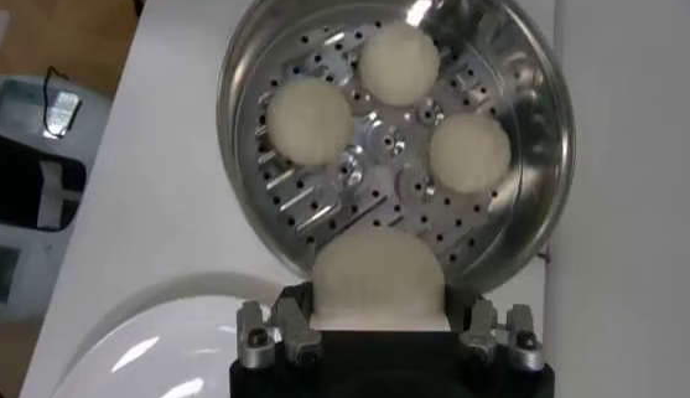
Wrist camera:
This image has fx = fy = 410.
Q: Which is nearer in depth, the spot at pixel x=672, y=146 or the spot at pixel x=190, y=29? Use a full sentence.
A: In the depth comparison of the spot at pixel x=672, y=146 and the spot at pixel x=190, y=29, the closer one is the spot at pixel x=672, y=146.
Q: Camera-to-spot at pixel x=454, y=86 range? Answer in cm. Use a full sentence.
A: The spot at pixel x=454, y=86 has a depth from the camera of 40 cm.
Q: In terms of depth, which comes first from the camera: the spot at pixel x=258, y=14 or the spot at pixel x=349, y=20? Use a full sentence.
A: Of the spot at pixel x=258, y=14 and the spot at pixel x=349, y=20, the lower depth value goes to the spot at pixel x=258, y=14.
Q: For this image, determine the depth of the spot at pixel x=380, y=77. Answer in cm. Use a full sentence.
A: In camera coordinates, the spot at pixel x=380, y=77 has a depth of 36 cm.
Q: What's the depth of the spot at pixel x=141, y=268 in this frame? Answer in cm. Use a full sentence.
A: Measured from the camera, the spot at pixel x=141, y=268 is 47 cm away.
Q: How long would a straight line from the spot at pixel x=672, y=146 to the spot at pixel x=454, y=86 be? Answer in cm. Use a full sentence.
A: The segment joining the spot at pixel x=672, y=146 and the spot at pixel x=454, y=86 has a length of 23 cm.
